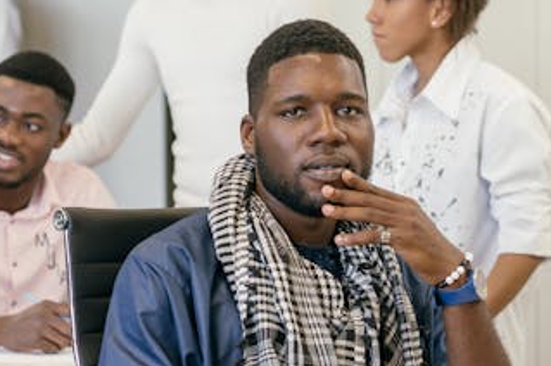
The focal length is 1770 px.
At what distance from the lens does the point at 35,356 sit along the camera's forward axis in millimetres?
3488

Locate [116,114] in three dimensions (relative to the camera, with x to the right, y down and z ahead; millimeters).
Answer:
(-432, -185, 4818)

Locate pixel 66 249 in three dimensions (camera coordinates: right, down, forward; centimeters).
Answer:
(-34, 11, 286)

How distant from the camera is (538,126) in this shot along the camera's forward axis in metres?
3.82

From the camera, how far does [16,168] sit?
3986mm

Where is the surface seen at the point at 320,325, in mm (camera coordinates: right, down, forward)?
(63, 200, 2478)

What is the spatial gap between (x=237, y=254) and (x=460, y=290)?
0.33 meters

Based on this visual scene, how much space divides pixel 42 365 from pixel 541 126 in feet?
4.00

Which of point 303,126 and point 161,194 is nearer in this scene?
point 303,126

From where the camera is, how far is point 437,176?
151 inches

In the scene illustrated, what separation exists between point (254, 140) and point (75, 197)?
160 centimetres

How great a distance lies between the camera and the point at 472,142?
381 cm

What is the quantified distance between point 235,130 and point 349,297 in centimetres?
203

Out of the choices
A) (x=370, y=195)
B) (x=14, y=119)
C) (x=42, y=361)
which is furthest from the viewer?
(x=14, y=119)

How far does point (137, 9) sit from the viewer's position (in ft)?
15.7

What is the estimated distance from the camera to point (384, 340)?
2577 millimetres

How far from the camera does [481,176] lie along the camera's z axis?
3.83 metres

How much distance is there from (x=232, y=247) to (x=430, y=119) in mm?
1489

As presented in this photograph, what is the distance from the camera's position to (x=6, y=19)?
820 cm

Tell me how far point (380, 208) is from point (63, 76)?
1854mm

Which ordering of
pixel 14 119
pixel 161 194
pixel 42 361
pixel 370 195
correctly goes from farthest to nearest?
pixel 161 194
pixel 14 119
pixel 42 361
pixel 370 195

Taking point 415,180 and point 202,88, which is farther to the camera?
point 202,88

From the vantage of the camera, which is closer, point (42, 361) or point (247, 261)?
point (247, 261)
